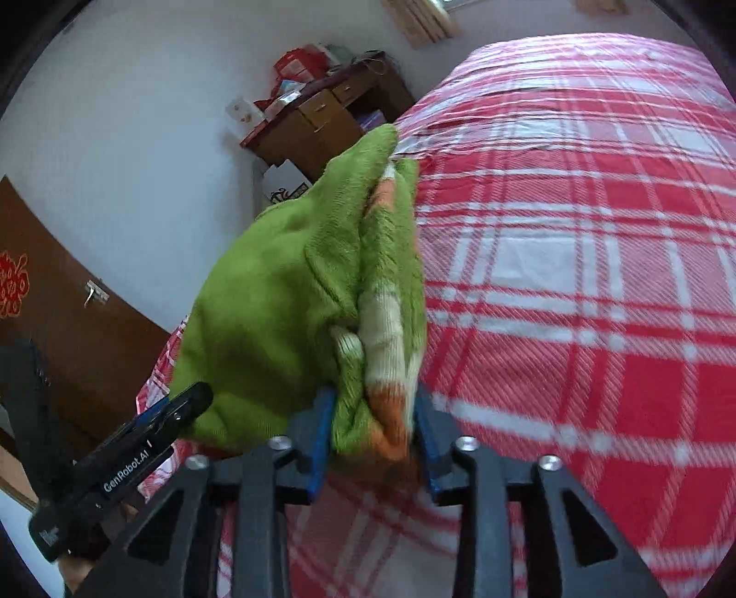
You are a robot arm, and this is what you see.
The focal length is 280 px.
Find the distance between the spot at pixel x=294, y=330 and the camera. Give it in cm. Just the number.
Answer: 14.8
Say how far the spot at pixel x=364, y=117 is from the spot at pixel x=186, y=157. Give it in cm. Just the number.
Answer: 115.6
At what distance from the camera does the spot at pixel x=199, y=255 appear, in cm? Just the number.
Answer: 140.7
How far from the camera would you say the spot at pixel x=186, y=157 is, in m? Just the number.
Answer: 1.211
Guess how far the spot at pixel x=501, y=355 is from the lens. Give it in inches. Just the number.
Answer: 4.7
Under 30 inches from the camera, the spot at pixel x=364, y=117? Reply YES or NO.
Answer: NO.
